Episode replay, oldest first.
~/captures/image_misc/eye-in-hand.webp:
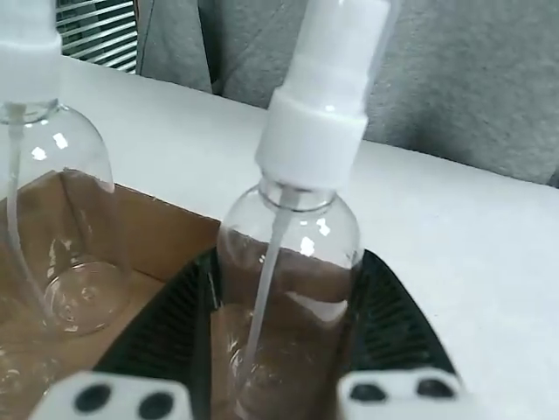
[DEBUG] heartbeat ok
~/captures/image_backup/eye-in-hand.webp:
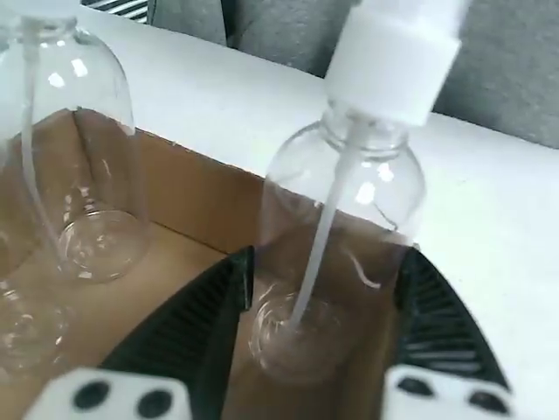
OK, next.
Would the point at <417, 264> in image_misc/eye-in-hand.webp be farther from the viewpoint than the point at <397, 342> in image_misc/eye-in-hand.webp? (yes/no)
Yes
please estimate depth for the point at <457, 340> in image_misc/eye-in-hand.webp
7.0 in
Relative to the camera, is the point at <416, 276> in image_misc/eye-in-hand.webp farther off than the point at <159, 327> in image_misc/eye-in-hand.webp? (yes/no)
Yes
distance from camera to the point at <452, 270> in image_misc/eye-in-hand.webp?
8.2 in
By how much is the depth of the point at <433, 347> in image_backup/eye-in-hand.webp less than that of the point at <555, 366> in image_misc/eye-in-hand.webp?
3.5 in
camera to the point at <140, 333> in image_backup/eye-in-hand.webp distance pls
3.6 in
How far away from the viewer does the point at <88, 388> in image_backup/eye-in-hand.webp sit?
2.9 in
